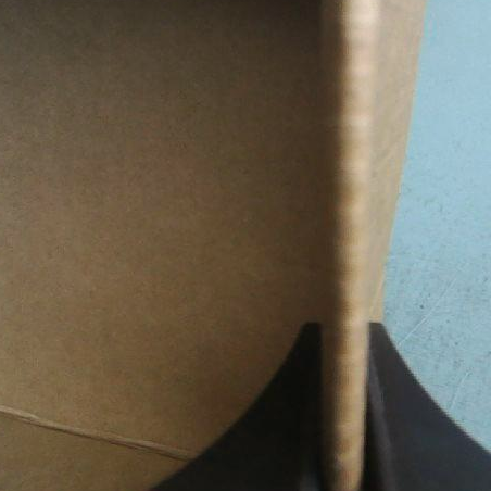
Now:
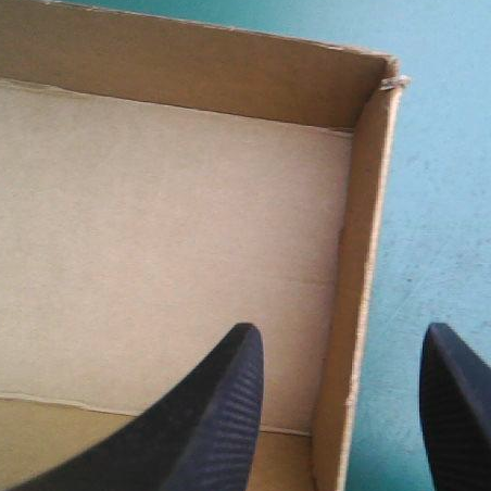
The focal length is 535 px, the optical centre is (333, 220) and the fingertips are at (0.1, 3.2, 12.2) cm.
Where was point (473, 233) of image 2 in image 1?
[480, 270]
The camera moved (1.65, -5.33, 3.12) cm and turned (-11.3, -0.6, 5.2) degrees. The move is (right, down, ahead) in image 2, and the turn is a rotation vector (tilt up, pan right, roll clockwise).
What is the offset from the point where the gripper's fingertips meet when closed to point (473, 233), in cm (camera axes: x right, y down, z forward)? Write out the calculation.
Same point in image 1: (480, 270)
Lens distortion: small
With the camera's turn undone = (480, 270) rotated by (11.3, 0.6, -5.2) degrees = (486, 150)
Shift in y = 150 - 233 = -83 px
Pixels from centre = 150 - 220 = -70 px
Depth = (focal length * move down - pixels from centre * move ahead) / shift = (535 * (-5.33) - (-70) * 3.12) / (-83) = (-2851.55 - (-218.4)) / (-83) = -2633.15 / (-83) = 31.7 cm
Right of the camera = (x - centre x) * depth / focal length = (473 - 333) * 31.7 / 535 = 8.3 cm
Down from the camera = (y - centre y) * depth / focal length = (233 - 220) * 31.7 / 535 = 0.8 cm
From the fingertips = (right, down, depth) - fingertips = (8.3, 0.8, 31.7) - (0.1, 3.2, 12.2) = (8.2, -2.4, 19.5) cm
Would the fingertips close on that exact spot? no
